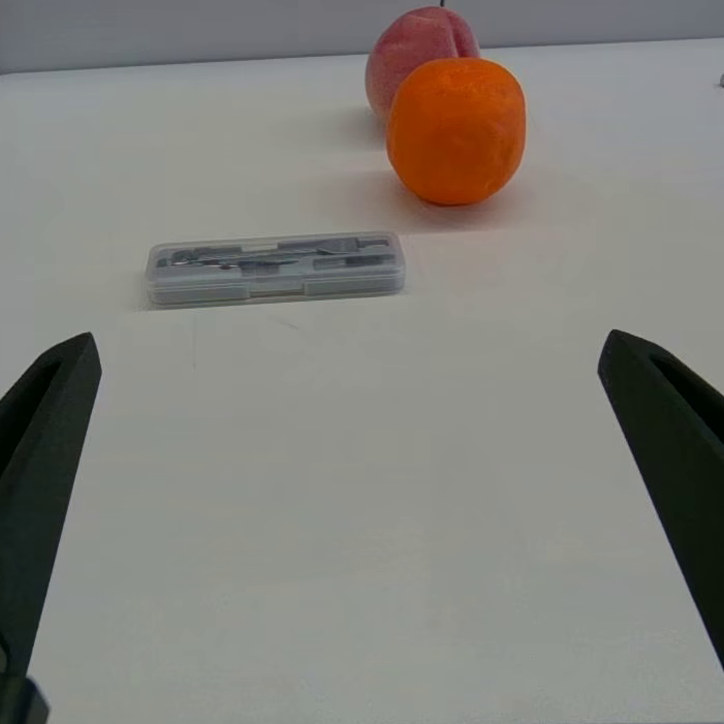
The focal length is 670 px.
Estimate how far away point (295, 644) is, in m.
0.202
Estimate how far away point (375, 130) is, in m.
0.464
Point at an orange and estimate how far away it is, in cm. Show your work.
Location: (458, 132)
Endpoints: (455, 58), (455, 203)
Apparent span = 203 - 58 = 145 px
True span: about 7.5 cm
Distance from the camera = focal length * true span / apparent span = 670 * 7.5 / 145 = 34.7 cm
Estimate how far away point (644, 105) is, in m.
0.479
